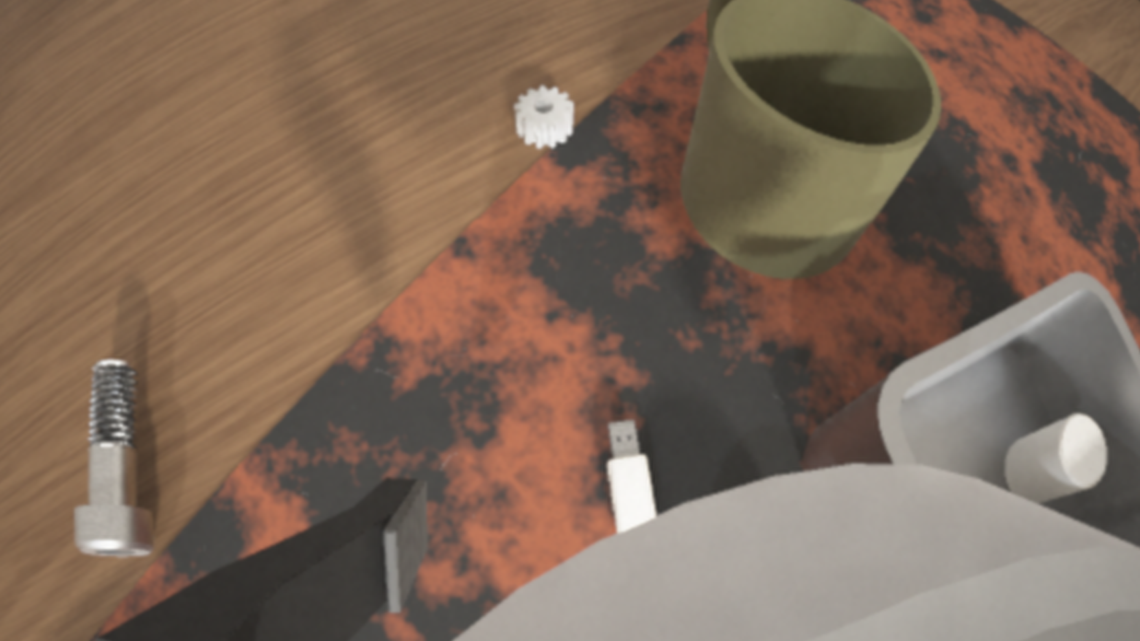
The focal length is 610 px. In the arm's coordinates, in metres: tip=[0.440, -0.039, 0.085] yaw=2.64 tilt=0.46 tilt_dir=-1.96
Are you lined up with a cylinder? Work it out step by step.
Cylinder: at (1057, 460)
Spot straight below the gripper: (624, 530)
Error right in the image ≈ 0.151 m
Error up in the image ≈ 0.006 m
Image right, in the arm's axes = (cos(yaw), sin(yaw)) = (cos(2.64), sin(2.64)) = (-0.877, 0.481)
Image up, in the arm's axes = (-sin(yaw), cos(yaw)) = (-0.481, -0.877)
Move = error right × image right + error up × image up = 0.151 × (-0.877, 0.481) + 0.006 × (-0.481, -0.877) = (-0.135, 0.067) m
New position = tip + move = (0.440, -0.039) + (-0.135, 0.067) = (0.305, 0.028) m
Distance to move = √((-0.135)² + 0.067²) = 0.151 m
Lined up (within 0.02 m)? 0.151 ≥ 0.02, so no
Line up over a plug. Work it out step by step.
Plug: at (629, 478)
Spot straight below the gripper: (624, 530)
Error right in the image ≈ 0.001 m
Error up in the image ≈ 0.017 m
Image right, in the arm's axes = (cos(yaw), sin(yaw)) = (cos(2.64), sin(2.64)) = (-0.877, 0.481)
Image up, in the arm's axes = (-sin(yaw), cos(yaw)) = (-0.481, -0.877)
Move = error right × image right + error up × image up = 0.001 × (-0.877, 0.481) + 0.017 × (-0.481, -0.877) = (-0.009, -0.014) m
New position = tip + move = (0.440, -0.039) + (-0.009, -0.014) = (0.431, -0.053) m
Distance to move = √((-0.009)² + (-0.014)²) = 0.017 m
Lined up to begin with (within 0.02 m)? 0.017 < 0.02, so yes
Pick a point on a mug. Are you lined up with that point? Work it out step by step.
Mug: at (777, 167)
Spot straight below the gripper: (624, 530)
Error right in the image ≈ 0.046 m
Error up in the image ≈ 0.098 m
Image right, in the arm's axes = (cos(yaw), sin(yaw)) = (cos(2.64), sin(2.64)) = (-0.877, 0.481)
Image up, in the arm's axes = (-sin(yaw), cos(yaw)) = (-0.481, -0.877)
Move = error right × image right + error up × image up = 0.046 × (-0.877, 0.481) + 0.098 × (-0.481, -0.877) = (-0.087, -0.064) m
New position = tip + move = (0.440, -0.039) + (-0.087, -0.064) = (0.353, -0.103) m
Distance to move = √((-0.087)² + (-0.064)²) = 0.108 m
Lined up (within 0.02 m)? 0.108 ≥ 0.02, so no
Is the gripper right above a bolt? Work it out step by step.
Bolt: at (112, 469)
Spot straight below the gripper: (624, 530)
Error right in the image ≈ -0.178 m
Error up in the image ≈ 0.005 m
Image right, in the arm's axes = (cos(yaw), sin(yaw)) = (cos(2.64), sin(2.64)) = (-0.877, 0.481)
Image up, in the arm's axes = (-sin(yaw), cos(yaw)) = (-0.481, -0.877)
Move = error right × image right + error up × image up = -0.178 × (-0.877, 0.481) + 0.005 × (-0.481, -0.877) = (0.154, -0.090) m
New position = tip + move = (0.440, -0.039) + (0.154, -0.090) = (0.594, -0.129) m
Distance to move = √(0.154² + (-0.090)²) = 0.178 m
Lined up (within 0.02 m)? 0.178 ≥ 0.02, so no
